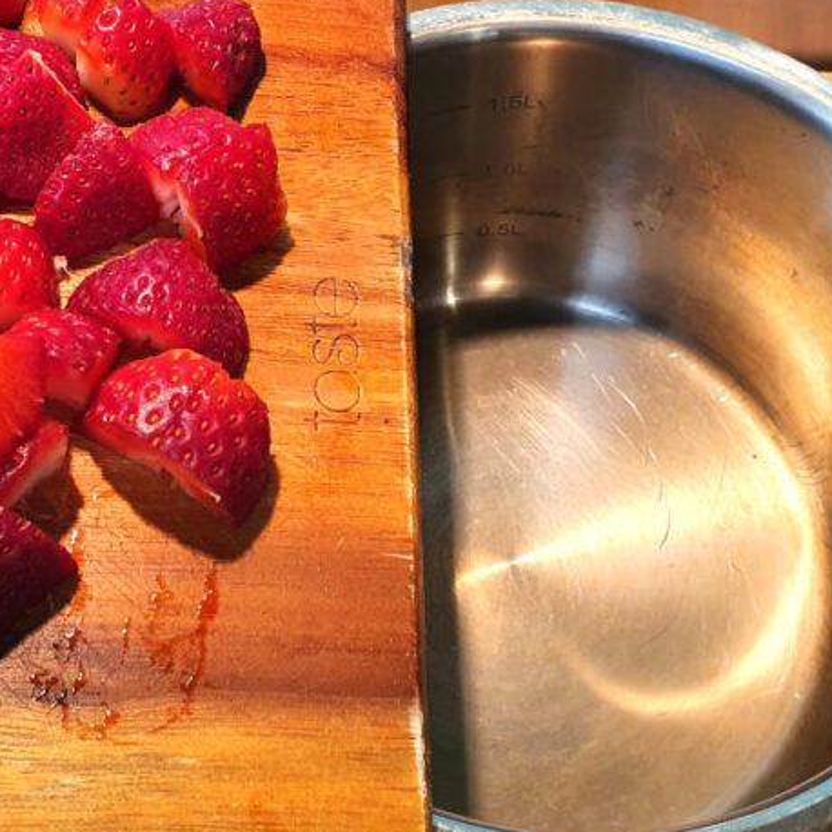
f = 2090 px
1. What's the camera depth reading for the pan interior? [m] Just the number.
0.420
